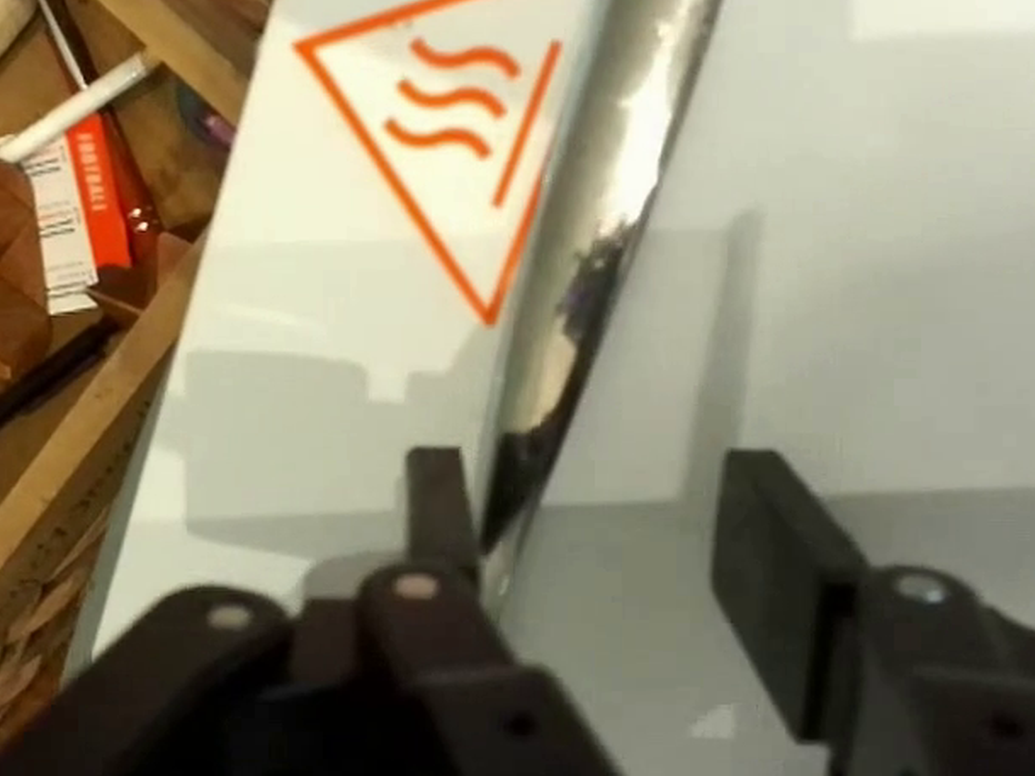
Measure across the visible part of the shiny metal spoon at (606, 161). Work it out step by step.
True size: about 1.4 cm
Edges: (557, 147), (660, 177)
Size in the image = sqrt((660 - 557)^2 + (177 - 147)^2) = 107 px
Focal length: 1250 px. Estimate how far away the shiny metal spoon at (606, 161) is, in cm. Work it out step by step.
Depth = focal length * true size / size in the image = 1250 * 1.4 / 107 = 16.4 cm
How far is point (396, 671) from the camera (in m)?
0.108
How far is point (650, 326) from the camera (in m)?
0.177
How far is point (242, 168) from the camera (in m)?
0.198
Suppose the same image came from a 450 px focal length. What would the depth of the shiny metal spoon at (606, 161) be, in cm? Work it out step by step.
Depth = focal length * true size / size in the image = 450 * 1.4 / 107 = 5.9 cm
